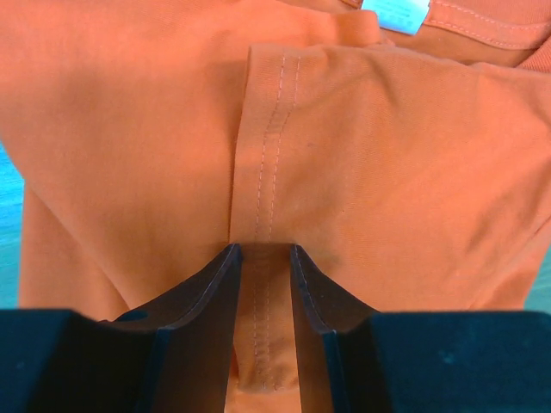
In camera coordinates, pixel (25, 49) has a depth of 119 millimeters.
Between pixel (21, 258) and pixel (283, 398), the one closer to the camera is pixel (21, 258).
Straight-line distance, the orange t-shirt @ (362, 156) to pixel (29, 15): 136 millimeters.
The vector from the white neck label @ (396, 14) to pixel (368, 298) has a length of 129 millimeters.
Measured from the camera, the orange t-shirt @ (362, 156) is 149 millimeters away.
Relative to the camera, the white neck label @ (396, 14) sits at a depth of 138 millimeters.
